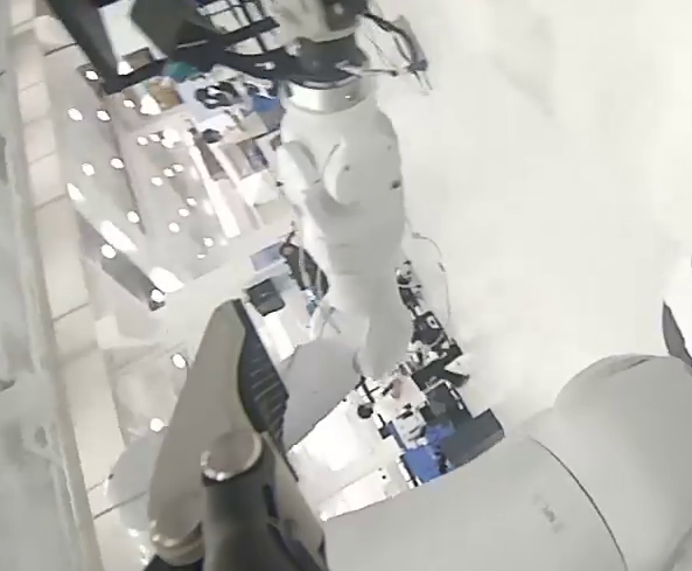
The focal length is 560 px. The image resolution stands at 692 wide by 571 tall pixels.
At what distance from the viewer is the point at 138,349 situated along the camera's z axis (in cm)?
591.1

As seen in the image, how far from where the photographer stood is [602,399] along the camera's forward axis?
53.8cm

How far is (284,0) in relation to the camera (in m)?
0.413

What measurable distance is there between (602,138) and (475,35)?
0.204 metres

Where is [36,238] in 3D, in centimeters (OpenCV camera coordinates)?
(-270.5, -41.8, 591.6)

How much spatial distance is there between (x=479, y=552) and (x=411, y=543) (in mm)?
59

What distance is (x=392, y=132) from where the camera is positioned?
0.493 m

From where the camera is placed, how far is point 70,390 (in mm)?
5776

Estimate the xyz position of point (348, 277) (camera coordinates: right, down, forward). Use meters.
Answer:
(0.009, -0.007, 0.598)

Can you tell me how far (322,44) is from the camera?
16.60 inches

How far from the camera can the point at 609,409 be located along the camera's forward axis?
52.7cm

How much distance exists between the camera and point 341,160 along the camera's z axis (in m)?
0.480

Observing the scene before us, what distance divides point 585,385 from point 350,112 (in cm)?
37.0

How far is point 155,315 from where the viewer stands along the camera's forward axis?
5.942 meters

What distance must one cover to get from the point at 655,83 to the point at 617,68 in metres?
0.037

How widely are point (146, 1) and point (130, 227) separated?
5.899 metres

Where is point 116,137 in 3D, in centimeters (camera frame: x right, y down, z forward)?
(-210.0, -140.1, 603.3)
